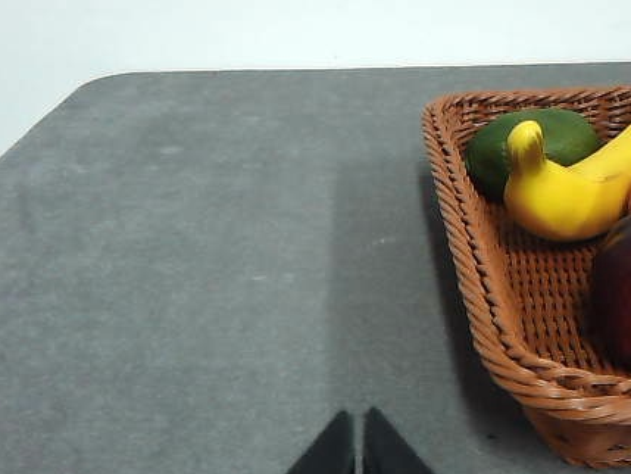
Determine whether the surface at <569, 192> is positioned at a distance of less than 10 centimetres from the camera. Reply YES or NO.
NO

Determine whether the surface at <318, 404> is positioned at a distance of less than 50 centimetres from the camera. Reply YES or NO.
YES

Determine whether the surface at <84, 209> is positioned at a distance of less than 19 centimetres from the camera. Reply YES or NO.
NO

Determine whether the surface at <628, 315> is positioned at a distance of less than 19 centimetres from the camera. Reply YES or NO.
NO

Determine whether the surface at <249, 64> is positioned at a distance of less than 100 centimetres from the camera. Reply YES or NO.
YES

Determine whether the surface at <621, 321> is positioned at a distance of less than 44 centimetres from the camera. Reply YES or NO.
YES

